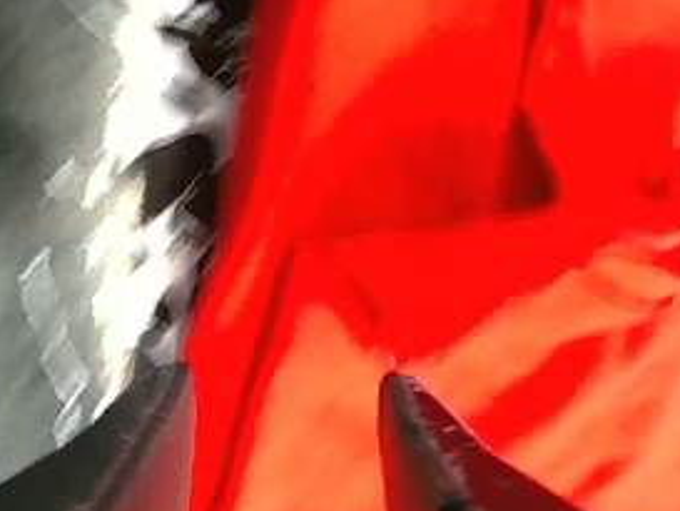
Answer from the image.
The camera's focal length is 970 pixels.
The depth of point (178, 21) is one hundred sixty-seven millimetres.
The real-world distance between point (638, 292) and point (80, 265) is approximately one hundred forty-six millimetres.
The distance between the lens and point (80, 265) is one hundred seventy-four millimetres.
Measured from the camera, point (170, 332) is one hundred ninety-three millimetres away.
